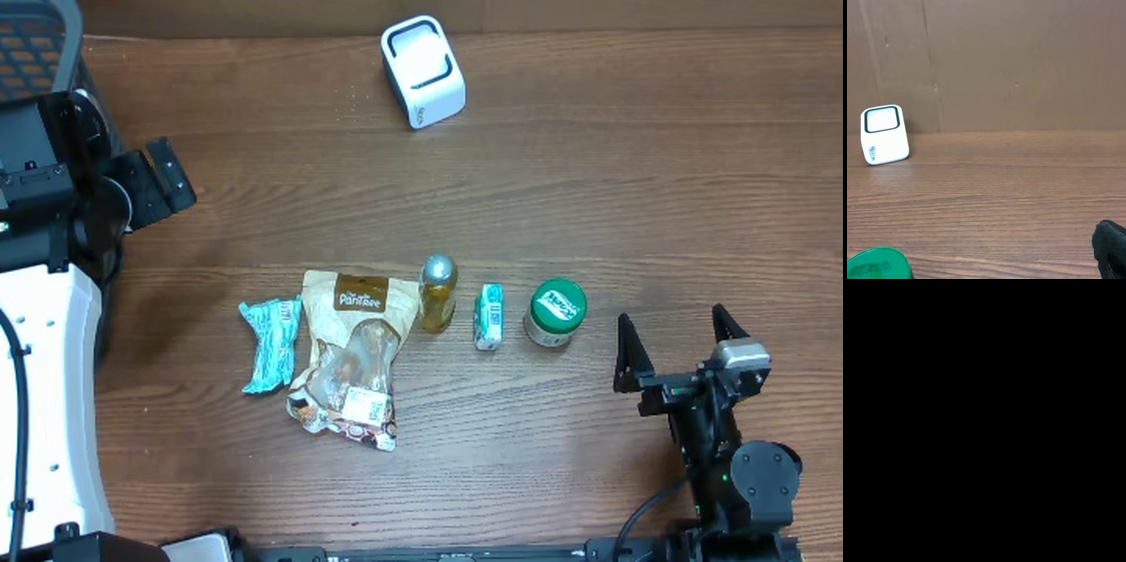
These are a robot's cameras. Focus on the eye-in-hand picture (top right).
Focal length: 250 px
depth of the green lid at pixel [874, 265]
A rough figure will do.
Answer:
0.20 m
Distance of the brown cardboard wall at pixel [1038, 62] from the lens? A rough figure will do.
Answer:
0.56 m
So how far is the brown cardboard wall at pixel [1038, 62] from the green lid at pixel [874, 265]? A rough figure will do.
Answer:
0.49 m
Depth reading at the spot at [870, 17]? A rough figure will do.
Answer:
0.55 m
Determine whether the scanner at pixel [884, 134] is positioned farther from the camera than the spot at [939, 81]. (yes/no)
Answer:
no
